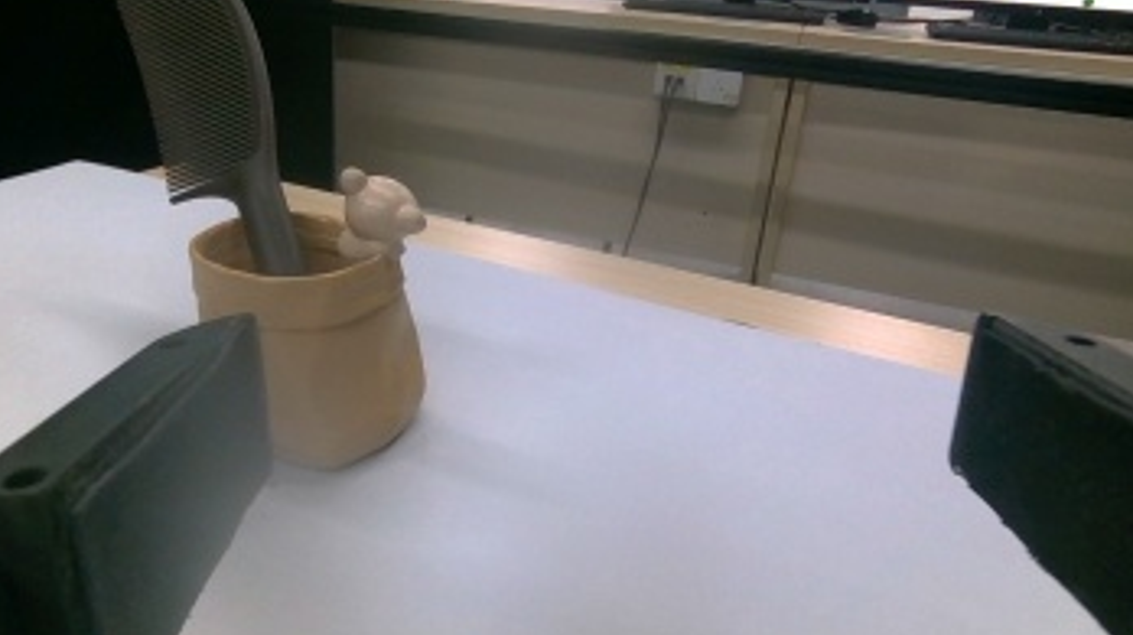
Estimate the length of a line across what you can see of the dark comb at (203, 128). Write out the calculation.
Actual size ≈ 4.9 cm
Edges: (160, 140), (270, 110)
Apparent size = sqrt((270 - 160)^2 + (140 - 110)^2) = 114 px
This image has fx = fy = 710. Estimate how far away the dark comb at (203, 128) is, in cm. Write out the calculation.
Distance = focal length * actual size / apparent size = 710 * 4.9 / 114 = 30.5 cm
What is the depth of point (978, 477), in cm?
8.9
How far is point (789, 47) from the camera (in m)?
1.09
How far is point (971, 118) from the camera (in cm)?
123.3
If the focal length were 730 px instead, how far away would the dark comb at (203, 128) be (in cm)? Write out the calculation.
Distance = focal length * actual size / apparent size = 730 * 4.9 / 114 = 31.4 cm
